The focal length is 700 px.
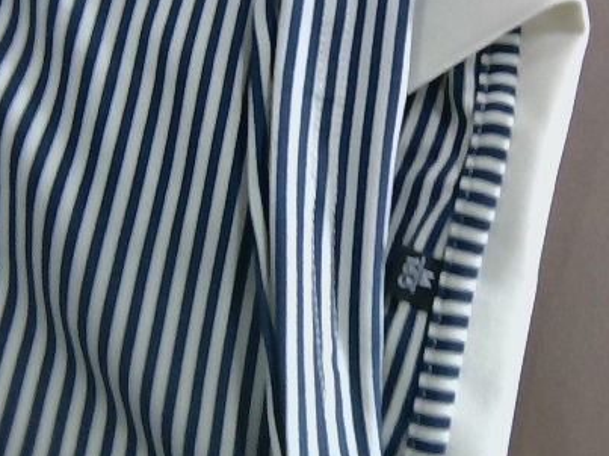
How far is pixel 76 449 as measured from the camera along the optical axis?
0.182 meters

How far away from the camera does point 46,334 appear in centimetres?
18.5

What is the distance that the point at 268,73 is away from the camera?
0.620ft

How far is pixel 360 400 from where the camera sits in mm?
180

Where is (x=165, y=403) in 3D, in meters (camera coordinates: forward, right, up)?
(0.180, -0.035, -0.044)

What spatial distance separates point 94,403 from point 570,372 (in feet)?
0.433

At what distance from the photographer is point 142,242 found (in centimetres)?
18.6

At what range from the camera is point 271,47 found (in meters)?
0.190

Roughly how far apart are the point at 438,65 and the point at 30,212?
115 mm

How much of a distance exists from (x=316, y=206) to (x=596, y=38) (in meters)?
0.106

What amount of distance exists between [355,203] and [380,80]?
0.034 meters

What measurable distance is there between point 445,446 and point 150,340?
0.268ft

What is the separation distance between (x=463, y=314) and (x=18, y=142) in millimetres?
126

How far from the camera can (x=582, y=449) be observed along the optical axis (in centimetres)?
19.6

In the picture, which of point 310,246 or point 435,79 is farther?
point 435,79

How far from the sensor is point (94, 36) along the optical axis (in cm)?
19.3

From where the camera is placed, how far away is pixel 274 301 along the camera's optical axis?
178 millimetres

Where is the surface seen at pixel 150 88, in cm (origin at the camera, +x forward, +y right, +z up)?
(19.2, -4.1, 3.7)

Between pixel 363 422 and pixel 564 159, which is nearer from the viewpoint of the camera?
pixel 363 422

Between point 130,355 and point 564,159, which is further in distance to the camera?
point 564,159

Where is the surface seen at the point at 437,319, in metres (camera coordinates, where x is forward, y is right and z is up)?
(0.187, 0.036, -0.025)
